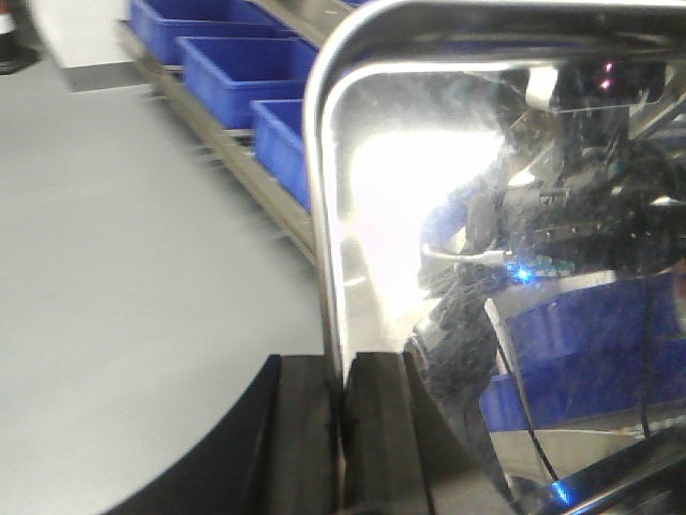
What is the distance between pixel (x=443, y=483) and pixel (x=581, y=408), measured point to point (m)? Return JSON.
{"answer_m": 0.20}

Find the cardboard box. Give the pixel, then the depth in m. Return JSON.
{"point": null, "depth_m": null}

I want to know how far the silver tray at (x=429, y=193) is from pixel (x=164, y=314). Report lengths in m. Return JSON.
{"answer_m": 1.37}

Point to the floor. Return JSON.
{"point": [129, 269]}

